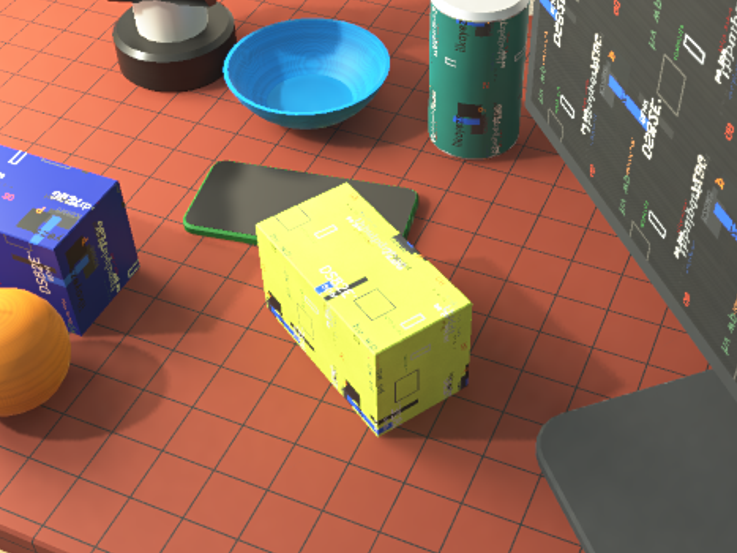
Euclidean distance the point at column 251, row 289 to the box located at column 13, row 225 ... 15.2 cm.
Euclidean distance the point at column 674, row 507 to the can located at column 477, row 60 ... 31.7 cm.
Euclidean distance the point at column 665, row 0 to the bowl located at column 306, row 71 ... 40.1 cm.
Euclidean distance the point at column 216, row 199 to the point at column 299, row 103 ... 12.4 cm.
